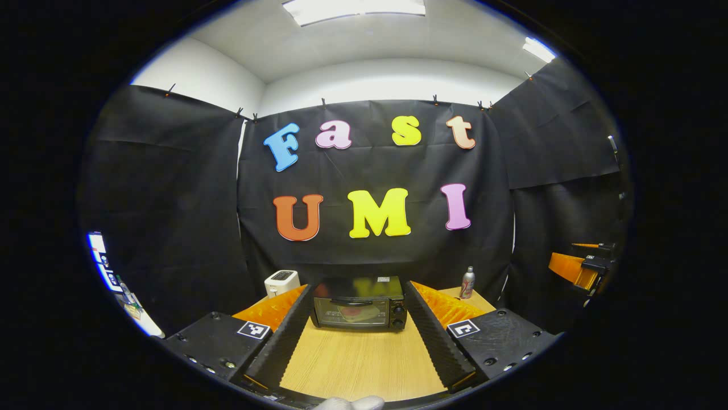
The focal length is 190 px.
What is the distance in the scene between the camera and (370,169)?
996mm

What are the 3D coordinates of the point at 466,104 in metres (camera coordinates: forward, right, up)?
(0.928, 0.743, 0.847)

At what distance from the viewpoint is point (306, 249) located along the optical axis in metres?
0.940

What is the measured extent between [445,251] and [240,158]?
1426 millimetres

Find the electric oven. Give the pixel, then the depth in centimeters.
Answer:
(359, 311), 51.7 centimeters

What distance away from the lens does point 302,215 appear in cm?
97.9

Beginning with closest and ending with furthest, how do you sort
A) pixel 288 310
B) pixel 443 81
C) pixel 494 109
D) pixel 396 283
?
1. pixel 288 310
2. pixel 396 283
3. pixel 494 109
4. pixel 443 81

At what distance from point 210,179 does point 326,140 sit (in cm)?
74.8

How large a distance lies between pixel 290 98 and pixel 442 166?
1303 mm

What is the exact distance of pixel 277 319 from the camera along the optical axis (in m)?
0.082

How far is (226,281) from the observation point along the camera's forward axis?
73.3 cm

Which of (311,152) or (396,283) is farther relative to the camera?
(311,152)

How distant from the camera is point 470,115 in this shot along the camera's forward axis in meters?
0.912

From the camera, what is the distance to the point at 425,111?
3.285ft

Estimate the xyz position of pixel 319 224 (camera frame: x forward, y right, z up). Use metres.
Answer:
(0.966, -0.235, -0.095)

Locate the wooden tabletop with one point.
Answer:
(364,364)

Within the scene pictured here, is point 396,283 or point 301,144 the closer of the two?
point 396,283

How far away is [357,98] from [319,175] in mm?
710

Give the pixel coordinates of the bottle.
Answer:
(467, 283)

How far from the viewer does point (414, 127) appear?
1.003 metres

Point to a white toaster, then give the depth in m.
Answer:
(281, 282), 0.681 m
